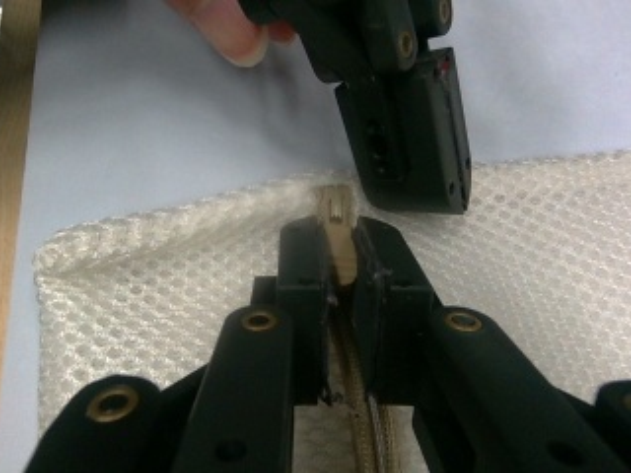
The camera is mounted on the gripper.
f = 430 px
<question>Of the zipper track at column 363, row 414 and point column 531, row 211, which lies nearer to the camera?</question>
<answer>the zipper track at column 363, row 414</answer>
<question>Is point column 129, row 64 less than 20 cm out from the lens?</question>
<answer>yep</answer>
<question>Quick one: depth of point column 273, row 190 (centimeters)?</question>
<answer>11.0 cm</answer>
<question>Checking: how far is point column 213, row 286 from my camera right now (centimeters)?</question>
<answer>10.9 cm</answer>
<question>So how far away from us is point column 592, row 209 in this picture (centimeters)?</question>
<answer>13.1 cm</answer>
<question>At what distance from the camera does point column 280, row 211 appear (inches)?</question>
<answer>4.2 in</answer>
